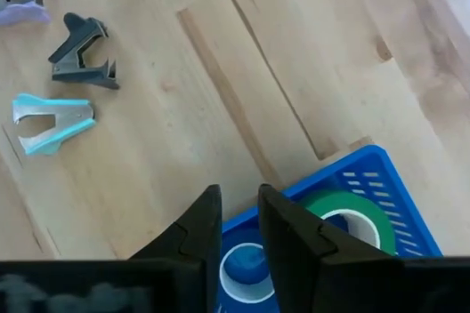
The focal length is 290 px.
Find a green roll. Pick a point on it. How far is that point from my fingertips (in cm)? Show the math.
Where the fingertips would meet: pixel (246, 201), depth ≈ 10.9 cm
Green roll: pixel (328, 204), depth ≈ 17.9 cm
Ahead = object depth - fingertip depth = 17.9 - 10.9 = 7.0 cm
Right of the fingertips ≈ 5.7 cm
Down from the fingertips ≈ 1.4 cm
Distance = √(ahead² + right² + down²) = √(7.0² + 5.7² + 1.4²) = 9.1 cm
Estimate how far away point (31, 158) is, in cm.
23.3
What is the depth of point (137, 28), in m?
0.23
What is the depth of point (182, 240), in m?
0.07
